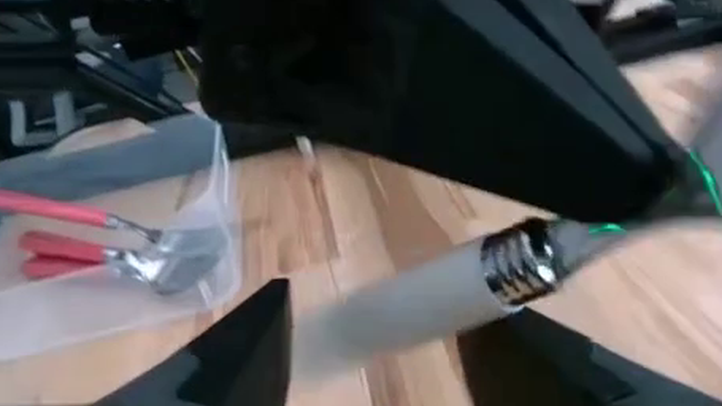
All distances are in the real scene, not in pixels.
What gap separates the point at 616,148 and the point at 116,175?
48.1cm

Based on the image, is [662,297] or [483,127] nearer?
[483,127]

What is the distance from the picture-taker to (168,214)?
1.415 ft

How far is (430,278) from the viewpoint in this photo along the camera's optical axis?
0.093 metres

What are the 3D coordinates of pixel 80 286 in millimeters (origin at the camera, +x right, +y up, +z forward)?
(-167, -49, 293)

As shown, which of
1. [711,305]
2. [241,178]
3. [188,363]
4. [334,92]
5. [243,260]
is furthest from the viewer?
[241,178]

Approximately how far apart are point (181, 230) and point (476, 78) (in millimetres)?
277

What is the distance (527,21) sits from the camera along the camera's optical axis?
7.8 centimetres

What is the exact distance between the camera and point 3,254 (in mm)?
415

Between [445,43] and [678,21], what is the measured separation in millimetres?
579

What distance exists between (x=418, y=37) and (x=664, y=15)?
23.48 inches

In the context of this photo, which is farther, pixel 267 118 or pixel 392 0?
pixel 267 118

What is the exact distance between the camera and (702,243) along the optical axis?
0.307 metres

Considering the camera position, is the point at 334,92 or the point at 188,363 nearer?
the point at 188,363

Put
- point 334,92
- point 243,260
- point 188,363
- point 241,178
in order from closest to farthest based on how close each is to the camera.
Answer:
point 188,363, point 334,92, point 243,260, point 241,178

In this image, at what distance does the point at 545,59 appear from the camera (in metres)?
0.070

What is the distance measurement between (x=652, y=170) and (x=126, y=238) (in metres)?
0.404

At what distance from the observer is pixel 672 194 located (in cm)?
6.7

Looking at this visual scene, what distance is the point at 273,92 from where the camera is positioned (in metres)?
0.102

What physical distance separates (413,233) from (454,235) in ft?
0.092

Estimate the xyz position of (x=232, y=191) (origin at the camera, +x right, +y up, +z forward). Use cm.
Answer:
(-11.3, 1.0, 44.6)

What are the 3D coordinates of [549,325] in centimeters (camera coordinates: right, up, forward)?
(3.0, -1.9, 8.3)

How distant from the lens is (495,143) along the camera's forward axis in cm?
7.4
